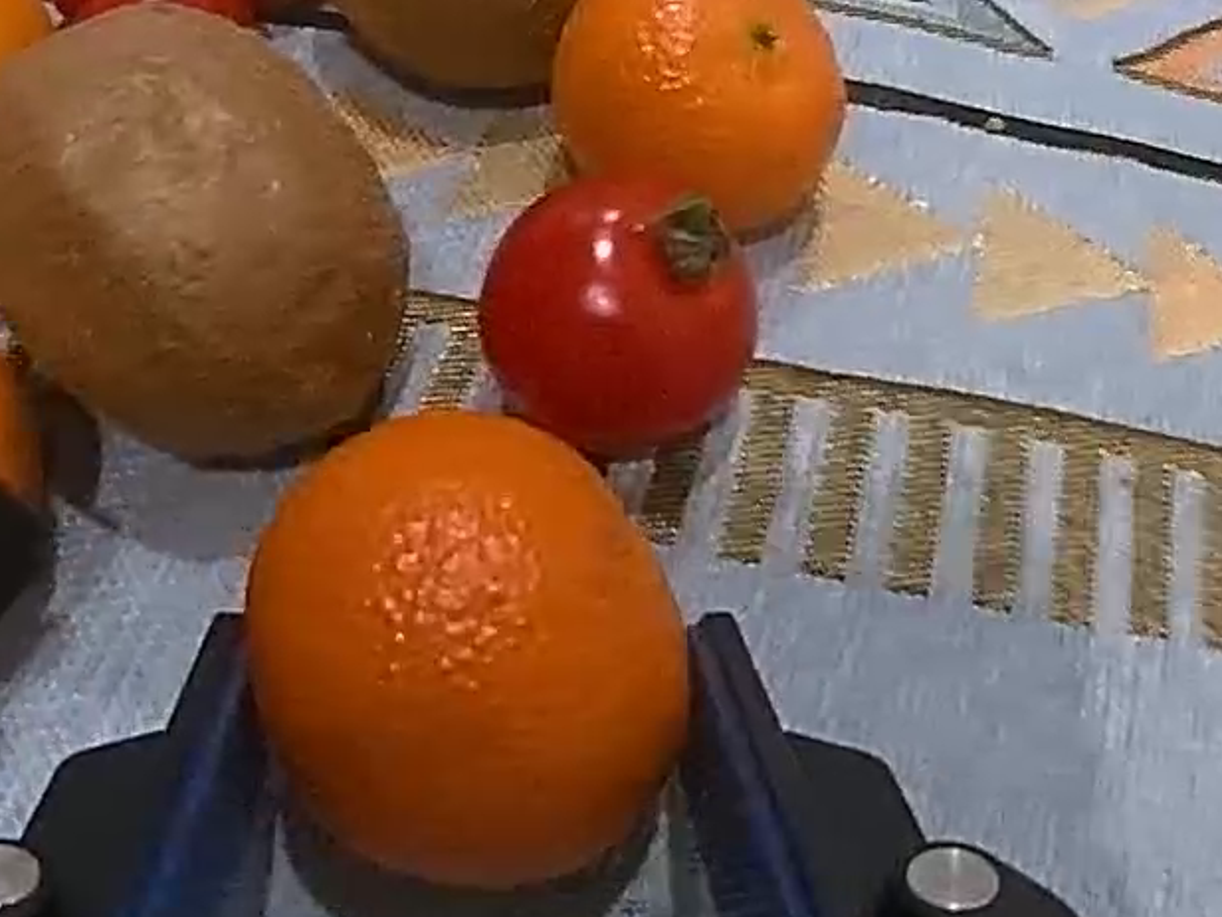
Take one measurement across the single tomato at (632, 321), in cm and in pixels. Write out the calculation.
Physical size ≈ 3.3 cm
Edge pixels: (500, 242), (739, 386)
Apparent size = √((739 - 500)² + (386 - 242)²) = 279 px
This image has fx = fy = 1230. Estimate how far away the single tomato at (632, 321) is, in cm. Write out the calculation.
Distance from the camera = focal length · physical size / apparent size = 1230 · 3.3 / 279 = 14.5 cm
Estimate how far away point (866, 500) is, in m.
0.147
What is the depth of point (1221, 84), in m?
0.188
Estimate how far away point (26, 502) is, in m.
0.138
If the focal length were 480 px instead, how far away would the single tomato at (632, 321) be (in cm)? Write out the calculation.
Distance from the camera = focal length · physical size / apparent size = 480 · 3.3 / 279 = 5.7 cm
